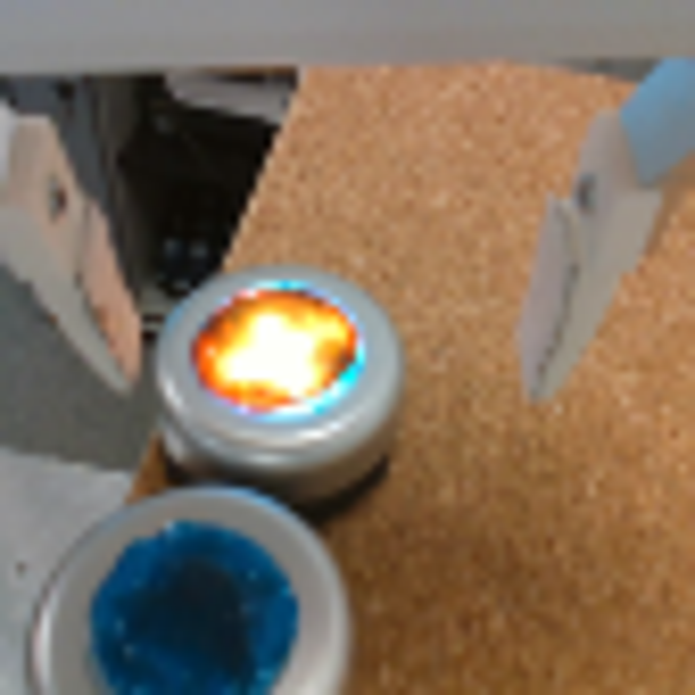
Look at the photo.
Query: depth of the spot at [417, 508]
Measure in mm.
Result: The depth is 246 mm.
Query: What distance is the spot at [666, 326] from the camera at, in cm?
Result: Roughly 29.5 cm.
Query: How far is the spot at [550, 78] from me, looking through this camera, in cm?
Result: The spot at [550, 78] sits about 38.5 cm away.
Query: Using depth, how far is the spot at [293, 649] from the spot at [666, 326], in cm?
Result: Close to 17.9 cm.
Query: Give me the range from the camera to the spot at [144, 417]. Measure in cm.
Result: Estimated at 187.6 cm.
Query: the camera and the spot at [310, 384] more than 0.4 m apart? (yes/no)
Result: no
